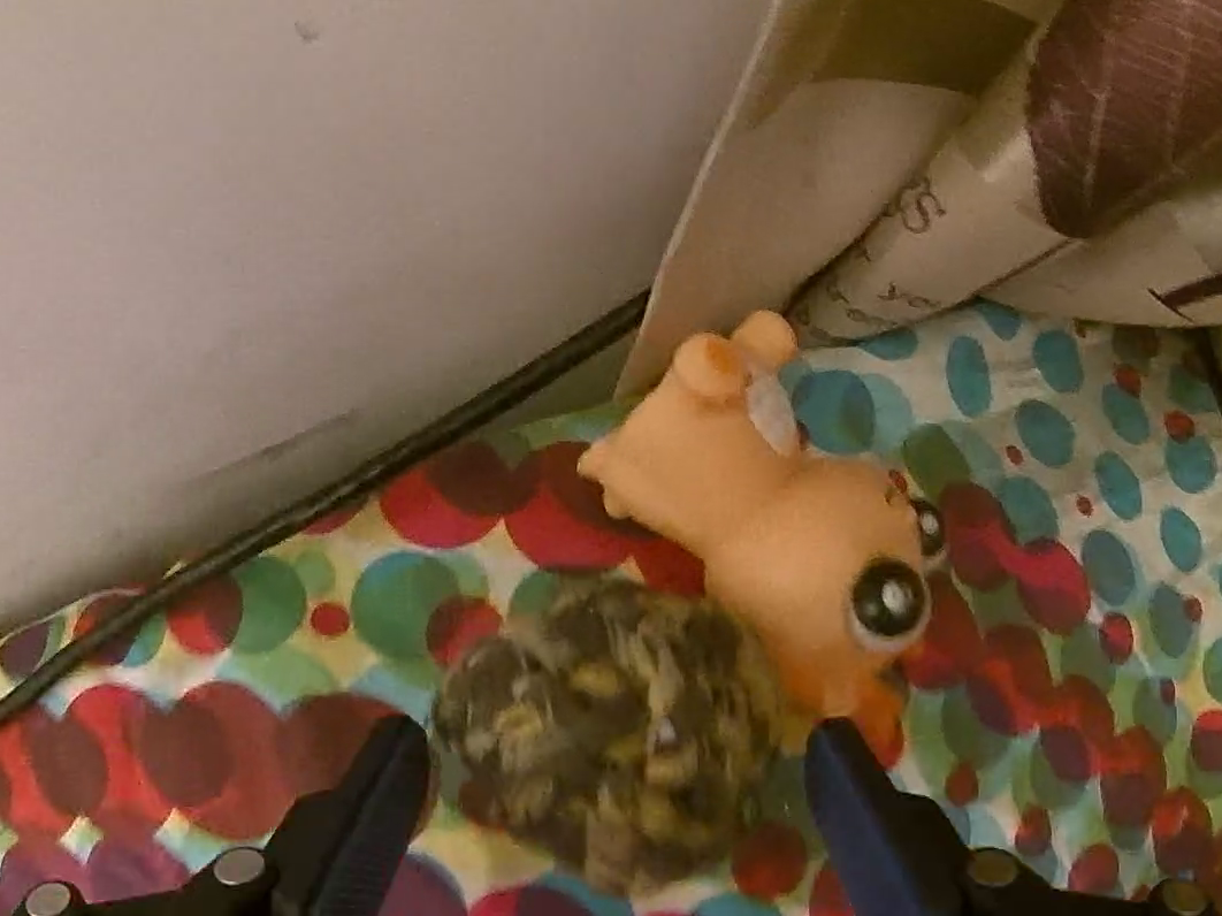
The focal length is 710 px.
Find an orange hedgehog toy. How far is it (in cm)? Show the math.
Location: (777, 535)
Edges: (660, 381), (916, 639)
Size in the image = √((916 − 660)² + (639 − 381)²) = 363 px
Actual size ≈ 6.3 cm
Distance from the camera = focal length × actual size / size in the image = 710 × 6.3 / 363 = 12.3 cm
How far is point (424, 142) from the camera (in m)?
0.090
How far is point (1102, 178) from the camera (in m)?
0.090
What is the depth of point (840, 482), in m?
0.123
